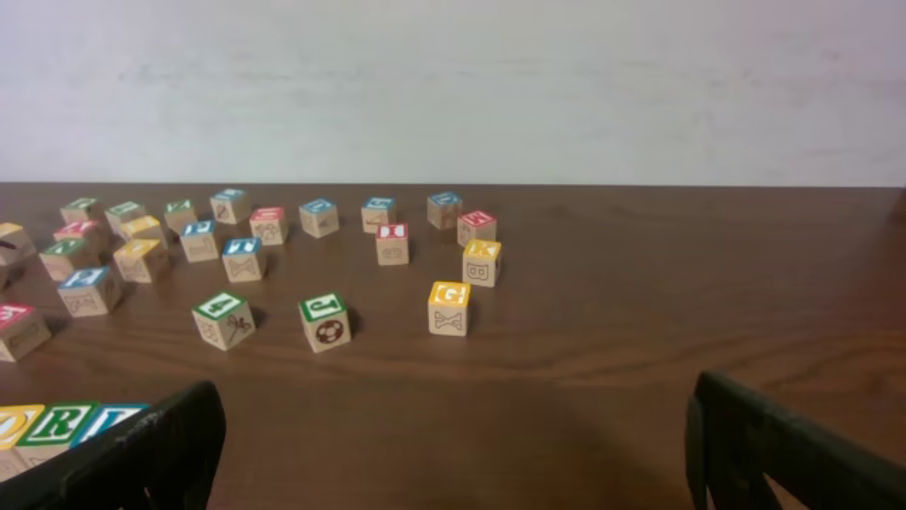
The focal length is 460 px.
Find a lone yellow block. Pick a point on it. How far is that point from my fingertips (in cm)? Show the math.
Where the fingertips would meet: pixel (447, 421), depth ≈ 9.5 cm
Lone yellow block: pixel (449, 308), depth ≈ 34.8 cm
Ahead = object depth − fingertip depth = 34.8 − 9.5 = 25.3 cm
Right of the fingertips ≈ 0.1 cm
Down from the fingertips ≈ 0.7 cm
Straight-line distance = √(ahead² + right² + down²) = √(25.3² + 0.1² + 0.7²) = 25.3 cm
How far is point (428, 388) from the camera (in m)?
0.315
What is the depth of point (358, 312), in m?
0.386
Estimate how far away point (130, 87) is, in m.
0.576
